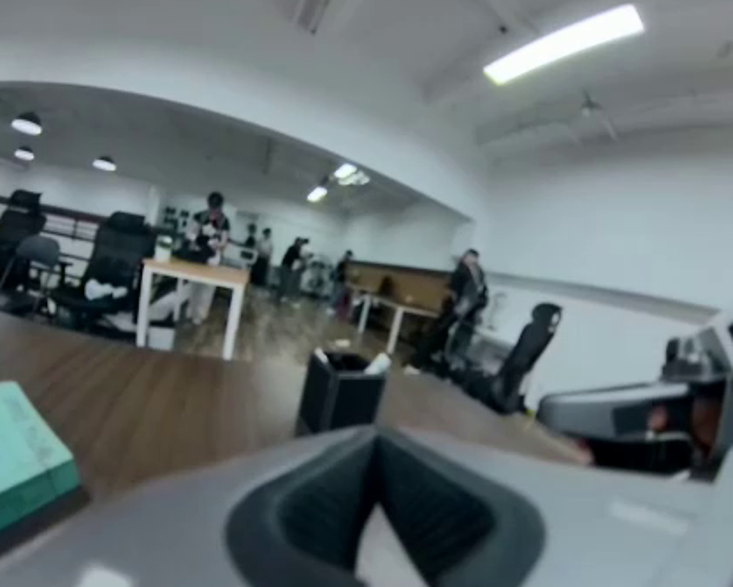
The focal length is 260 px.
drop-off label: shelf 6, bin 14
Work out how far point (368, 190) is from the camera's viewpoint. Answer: I'd estimate 5.99 m.
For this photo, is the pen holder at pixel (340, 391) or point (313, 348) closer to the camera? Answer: The pen holder at pixel (340, 391) is nearer the lens.
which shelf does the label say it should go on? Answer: the label says it should go on shelf 6.
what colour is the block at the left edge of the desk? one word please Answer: green
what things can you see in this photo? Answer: there's a dark pot-like holder on a wooden desk, a box-like block at the left edge, office chairs, white-legged tables, several people and ceiling lights.
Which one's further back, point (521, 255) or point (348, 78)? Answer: Probably point (521, 255).
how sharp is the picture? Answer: it's pretty soft and blurry, with strong wide-angle distortion.
